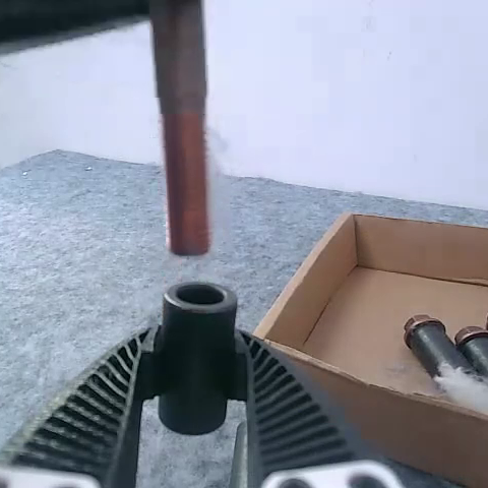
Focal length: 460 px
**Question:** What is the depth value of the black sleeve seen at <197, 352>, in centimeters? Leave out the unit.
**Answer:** 11.0

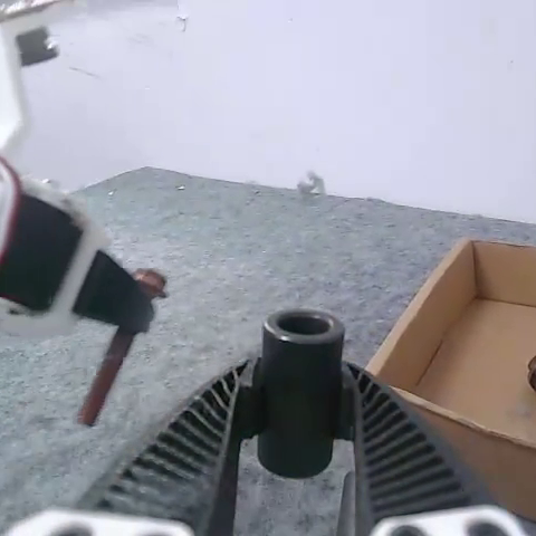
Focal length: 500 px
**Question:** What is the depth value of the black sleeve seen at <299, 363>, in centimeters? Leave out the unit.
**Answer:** 10.8

